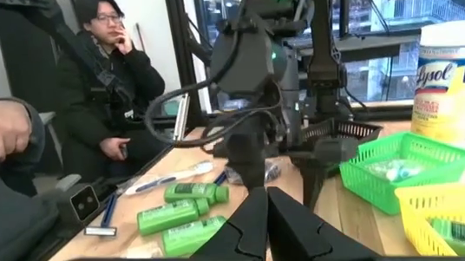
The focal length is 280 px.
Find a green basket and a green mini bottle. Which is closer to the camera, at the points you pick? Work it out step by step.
Green basket: at (363, 179), depth ≈ 38.6 cm
Green mini bottle: at (180, 191), depth ≈ 43.9 cm
Compare the depths: 38.6 < 43.9
Closer to the camera: green basket
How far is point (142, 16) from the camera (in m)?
3.191
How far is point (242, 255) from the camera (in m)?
0.058
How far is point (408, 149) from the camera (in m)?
0.474
